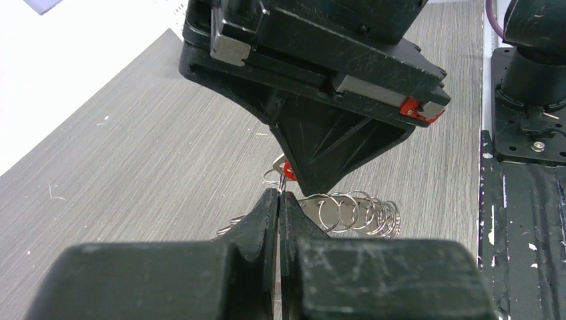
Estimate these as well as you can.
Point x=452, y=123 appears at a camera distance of 34.6 cm.
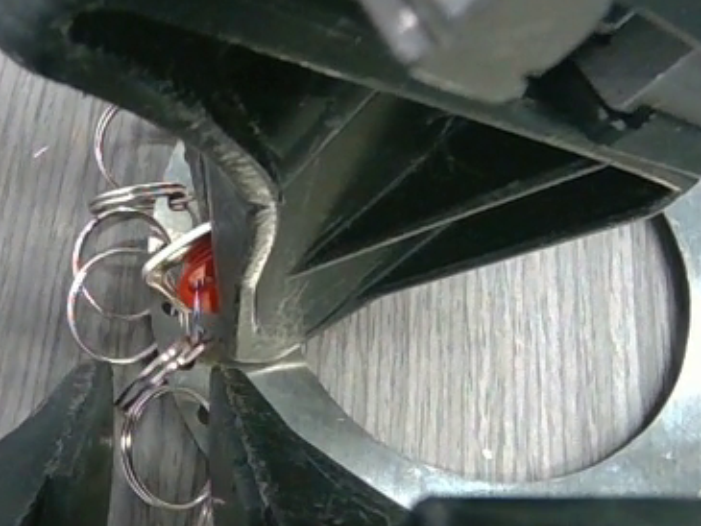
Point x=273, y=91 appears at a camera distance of 7.5 cm.
